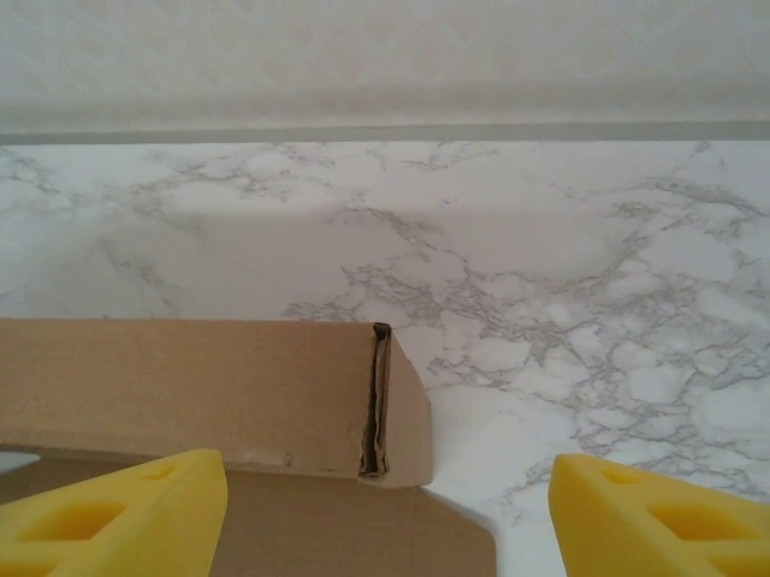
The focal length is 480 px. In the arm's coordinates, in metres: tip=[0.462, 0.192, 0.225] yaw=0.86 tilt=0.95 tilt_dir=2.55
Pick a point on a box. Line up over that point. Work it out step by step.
Box: at (181, 384)
Where the gripper would land: (446, 528)
Offset right in the image ≈ -0.082 m
Offset up in the image ≈ 0.038 m
Image right, in the arm's axes = (cos(yaw), sin(yaw)) = (cos(0.86), sin(0.86)) = (0.652, 0.758)
Image up, in the arm's axes = (-sin(yaw), cos(yaw)) = (-0.758, 0.652)
Move = offset right × image right + offset up × image up = -0.082 × (0.652, 0.758) + 0.038 × (-0.758, 0.652) = (-0.082, -0.037) m
New position = tip + move = (0.462, 0.192) + (-0.082, -0.037) = (0.380, 0.155) m
Length of the move = √((-0.082)² + (-0.037)²) = 0.090 m
Already lined up (within 0.02 m)? 0.090 ≥ 0.02, so no
